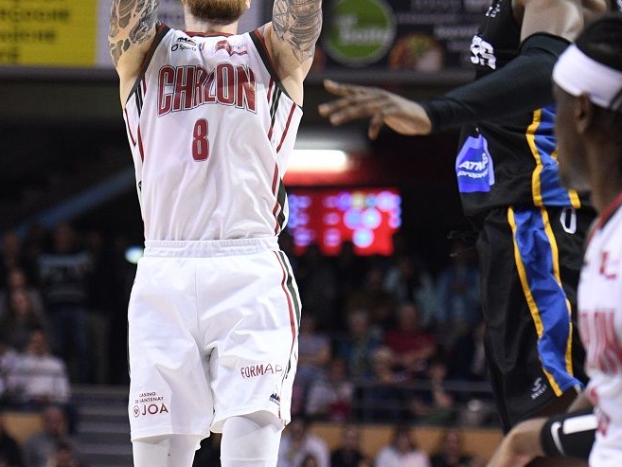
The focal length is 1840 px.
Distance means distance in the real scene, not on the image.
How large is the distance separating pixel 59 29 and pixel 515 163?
15920 millimetres

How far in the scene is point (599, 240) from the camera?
3869mm

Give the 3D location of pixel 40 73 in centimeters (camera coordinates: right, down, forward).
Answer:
(-312, -184, 2107)

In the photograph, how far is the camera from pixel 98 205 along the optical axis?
2577 centimetres

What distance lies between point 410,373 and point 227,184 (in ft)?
43.4

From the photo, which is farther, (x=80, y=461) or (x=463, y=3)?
(x=463, y=3)

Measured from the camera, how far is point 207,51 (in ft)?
20.3

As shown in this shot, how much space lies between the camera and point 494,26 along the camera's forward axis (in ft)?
17.9

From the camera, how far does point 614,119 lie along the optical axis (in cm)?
386

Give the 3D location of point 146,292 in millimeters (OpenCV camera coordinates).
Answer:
(-538, 192, 6013)

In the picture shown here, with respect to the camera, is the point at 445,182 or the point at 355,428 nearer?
the point at 355,428

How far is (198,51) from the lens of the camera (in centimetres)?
620

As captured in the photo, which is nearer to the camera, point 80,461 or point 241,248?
point 241,248

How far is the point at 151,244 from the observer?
20.1ft

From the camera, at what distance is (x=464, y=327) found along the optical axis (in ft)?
65.7

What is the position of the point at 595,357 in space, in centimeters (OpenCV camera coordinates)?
(59, 25, 386)

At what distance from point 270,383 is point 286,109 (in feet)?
3.13

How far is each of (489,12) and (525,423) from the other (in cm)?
182

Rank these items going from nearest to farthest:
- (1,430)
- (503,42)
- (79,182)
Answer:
(503,42), (1,430), (79,182)

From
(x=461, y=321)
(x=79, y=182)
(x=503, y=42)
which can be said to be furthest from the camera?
(x=79, y=182)

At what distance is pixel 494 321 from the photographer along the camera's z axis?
218 inches

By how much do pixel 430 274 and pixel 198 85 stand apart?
17213 mm

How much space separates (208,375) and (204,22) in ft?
4.06
